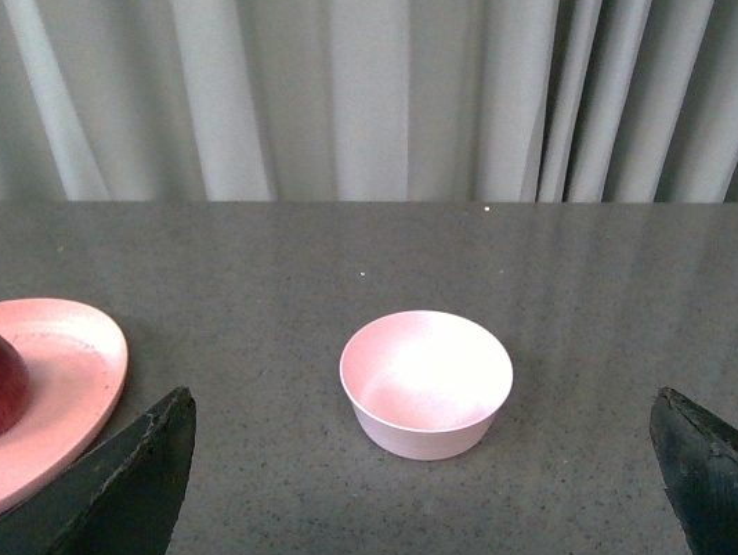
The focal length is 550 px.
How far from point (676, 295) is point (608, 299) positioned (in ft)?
0.229

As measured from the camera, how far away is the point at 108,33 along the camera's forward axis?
0.609 meters

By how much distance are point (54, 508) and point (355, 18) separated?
0.604m

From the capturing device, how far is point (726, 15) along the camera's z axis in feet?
1.908

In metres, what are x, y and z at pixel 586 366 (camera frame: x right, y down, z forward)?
(0.181, 0.074, 0.453)

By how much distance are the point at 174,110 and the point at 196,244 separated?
0.186m

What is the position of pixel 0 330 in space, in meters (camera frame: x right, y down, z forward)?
(-0.318, 0.045, 0.475)

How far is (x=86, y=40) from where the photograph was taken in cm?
60.2

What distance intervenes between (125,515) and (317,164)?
25.87 inches

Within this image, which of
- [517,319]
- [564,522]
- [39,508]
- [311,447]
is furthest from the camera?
[517,319]

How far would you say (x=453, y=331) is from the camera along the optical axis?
1.449 feet

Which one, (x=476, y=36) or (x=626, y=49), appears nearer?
(x=626, y=49)

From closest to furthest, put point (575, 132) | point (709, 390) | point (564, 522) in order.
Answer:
1. point (564, 522)
2. point (709, 390)
3. point (575, 132)

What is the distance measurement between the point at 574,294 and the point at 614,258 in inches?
3.73

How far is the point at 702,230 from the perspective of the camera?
25.40 inches

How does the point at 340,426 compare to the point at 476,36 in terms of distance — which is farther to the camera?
the point at 476,36

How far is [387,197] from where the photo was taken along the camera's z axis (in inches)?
27.72

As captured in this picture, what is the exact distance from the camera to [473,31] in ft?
2.000

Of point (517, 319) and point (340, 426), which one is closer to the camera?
point (340, 426)

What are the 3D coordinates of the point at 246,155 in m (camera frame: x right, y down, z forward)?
(-0.150, -0.150, 0.680)

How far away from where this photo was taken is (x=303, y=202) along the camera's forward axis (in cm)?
71.1

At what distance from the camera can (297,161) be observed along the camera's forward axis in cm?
71.0

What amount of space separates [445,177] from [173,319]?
0.376 metres
